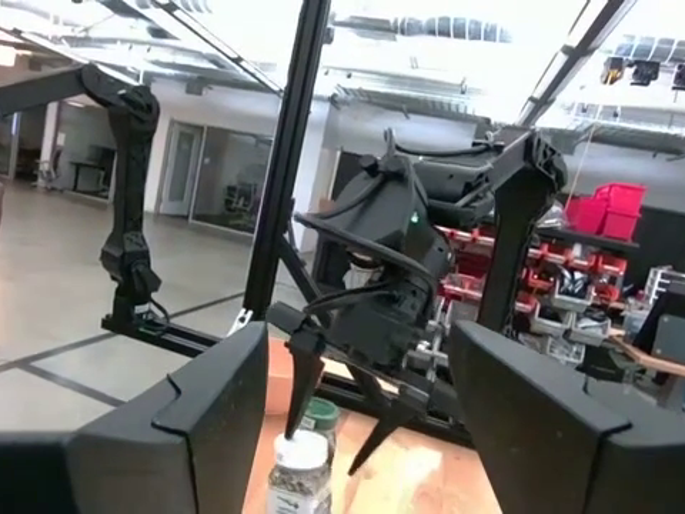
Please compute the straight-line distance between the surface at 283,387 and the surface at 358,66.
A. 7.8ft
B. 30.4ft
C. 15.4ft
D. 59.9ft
C
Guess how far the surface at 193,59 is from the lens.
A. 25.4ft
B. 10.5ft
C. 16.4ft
C
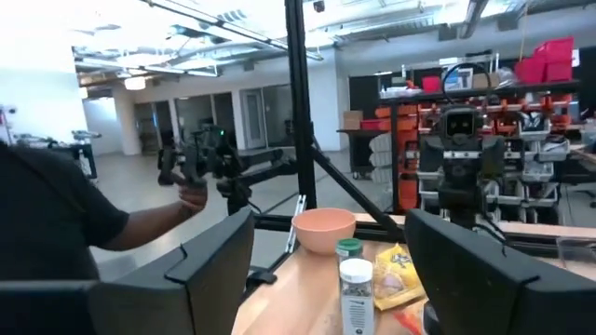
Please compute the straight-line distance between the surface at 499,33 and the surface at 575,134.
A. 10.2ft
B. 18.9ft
A
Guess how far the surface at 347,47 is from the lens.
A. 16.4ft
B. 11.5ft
A
